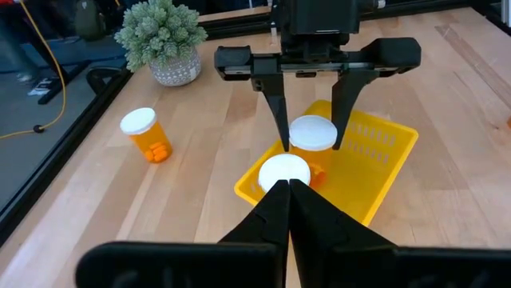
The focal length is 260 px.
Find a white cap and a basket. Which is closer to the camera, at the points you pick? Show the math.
White cap: at (313, 131), depth ≈ 23.6 cm
Basket: at (378, 140), depth ≈ 27.3 cm
Depths: 23.6 < 27.3
Closer to the camera: white cap
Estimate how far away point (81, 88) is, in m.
2.322
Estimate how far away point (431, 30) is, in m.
0.480
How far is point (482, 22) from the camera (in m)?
0.470
